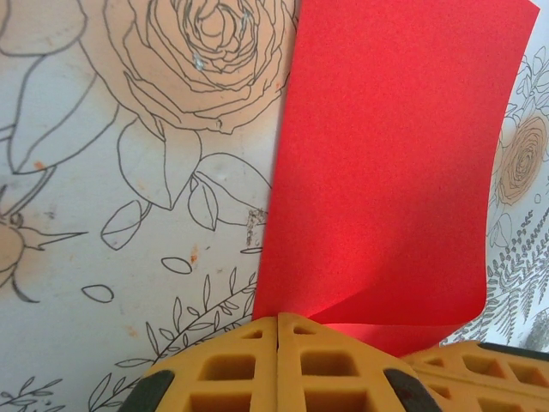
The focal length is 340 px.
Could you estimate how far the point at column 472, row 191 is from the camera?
Around 0.126m.
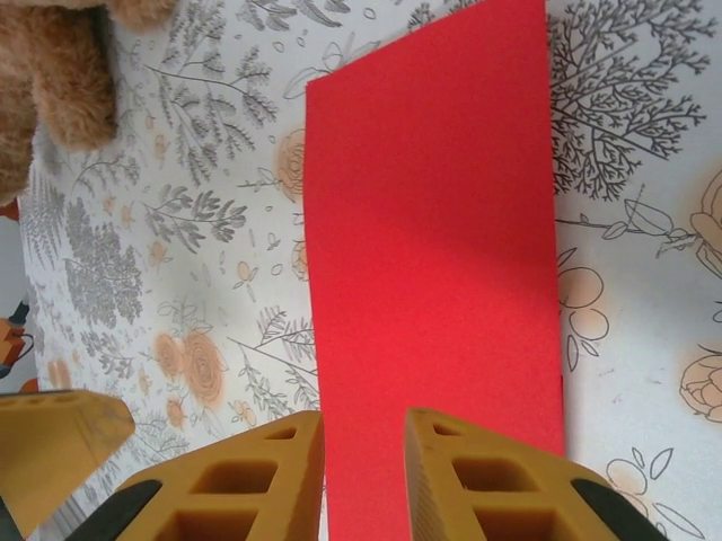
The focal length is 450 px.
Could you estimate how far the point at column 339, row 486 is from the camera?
Around 0.190m.
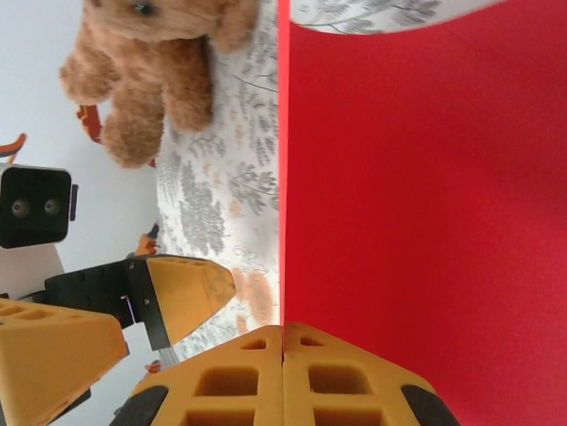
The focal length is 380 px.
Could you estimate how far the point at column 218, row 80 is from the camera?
Around 0.317m.
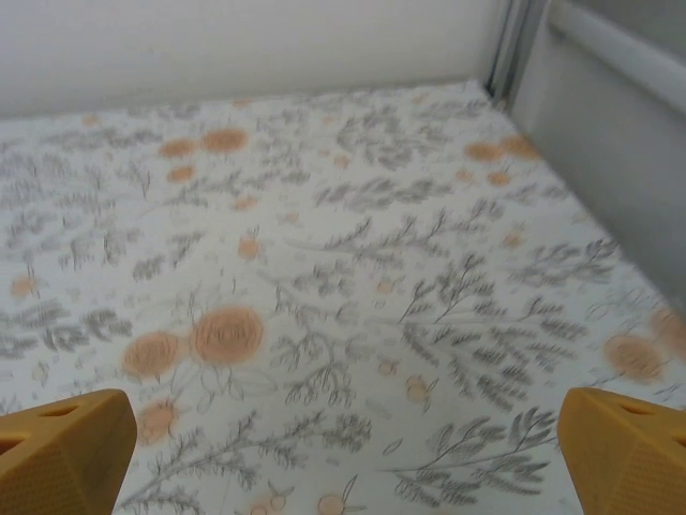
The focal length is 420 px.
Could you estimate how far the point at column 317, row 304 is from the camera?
Around 0.251m.
